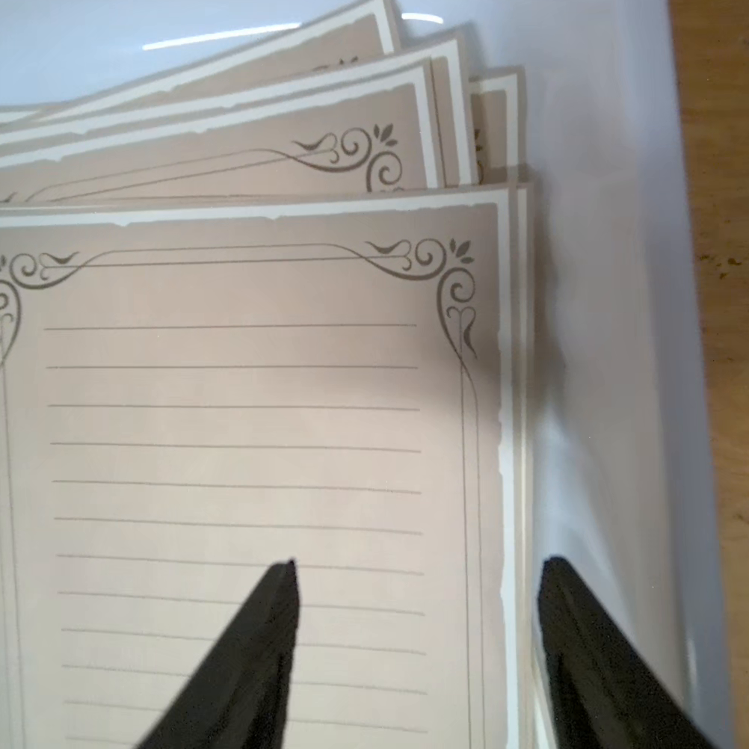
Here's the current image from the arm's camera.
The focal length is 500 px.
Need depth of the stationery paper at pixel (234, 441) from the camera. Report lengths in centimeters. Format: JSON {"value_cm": 15.8}
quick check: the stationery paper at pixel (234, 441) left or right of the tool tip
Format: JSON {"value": "left"}
